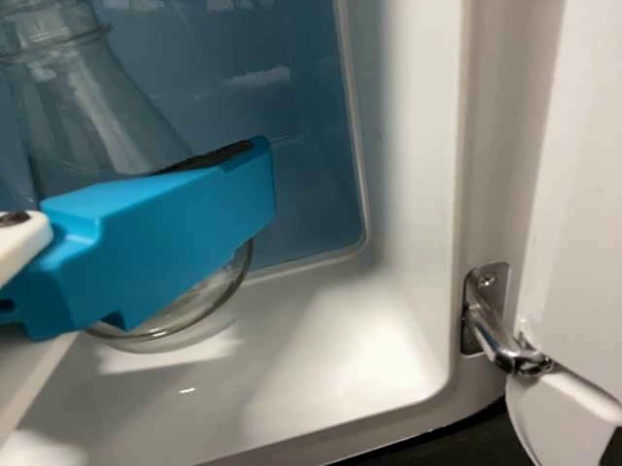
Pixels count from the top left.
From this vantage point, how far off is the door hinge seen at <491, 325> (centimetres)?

Looks like 11.3 cm.

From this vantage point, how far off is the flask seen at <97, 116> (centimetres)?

Looks like 13.7 cm.

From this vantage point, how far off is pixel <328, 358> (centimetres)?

Looks like 15.4 cm.

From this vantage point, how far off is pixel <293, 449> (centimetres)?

Looks like 13.9 cm.

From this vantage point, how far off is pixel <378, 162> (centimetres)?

Looks like 14.7 cm.

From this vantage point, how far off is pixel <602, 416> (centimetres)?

Looks like 9.6 cm.

